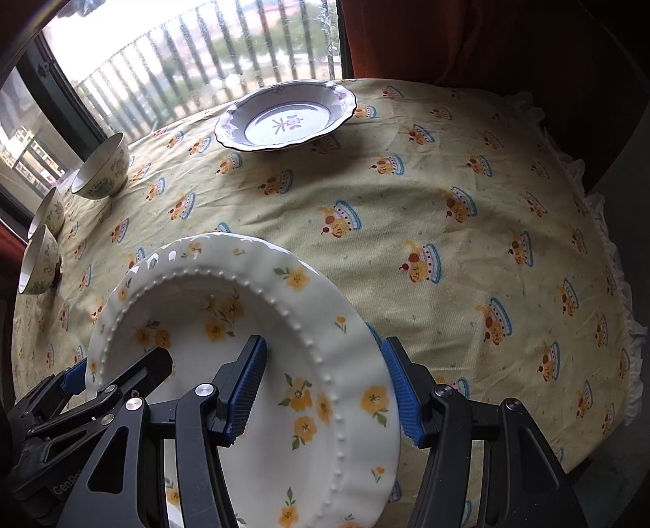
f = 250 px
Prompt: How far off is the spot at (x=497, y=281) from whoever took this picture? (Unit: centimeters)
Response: 18.3 centimeters.

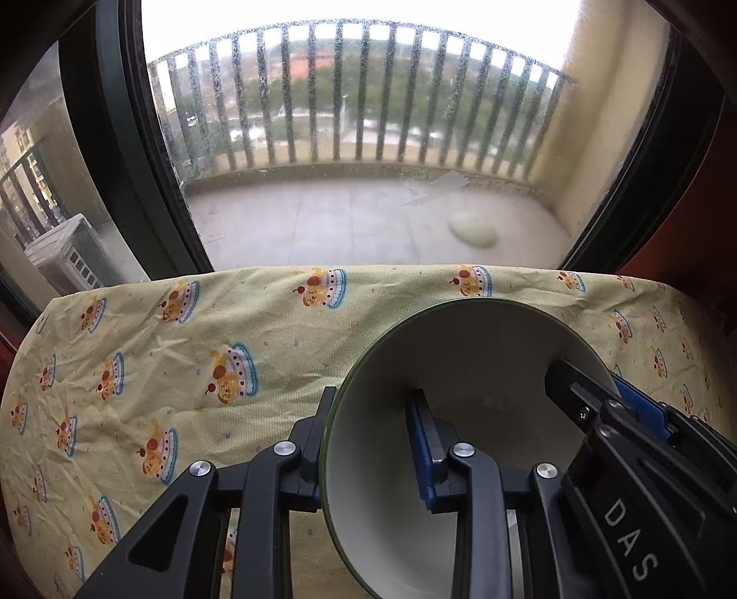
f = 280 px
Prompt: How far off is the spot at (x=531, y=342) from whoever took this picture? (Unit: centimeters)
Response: 11.0 centimeters.

